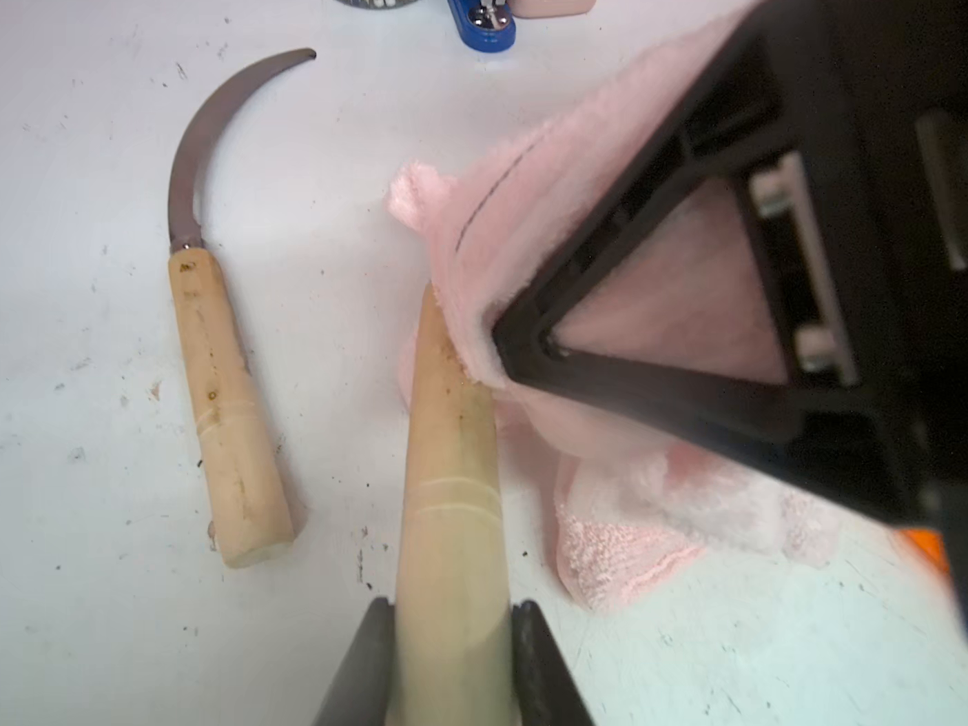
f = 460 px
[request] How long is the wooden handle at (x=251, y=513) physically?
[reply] Roughly 129 mm
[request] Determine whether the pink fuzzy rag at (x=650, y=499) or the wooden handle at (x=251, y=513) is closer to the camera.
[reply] The pink fuzzy rag
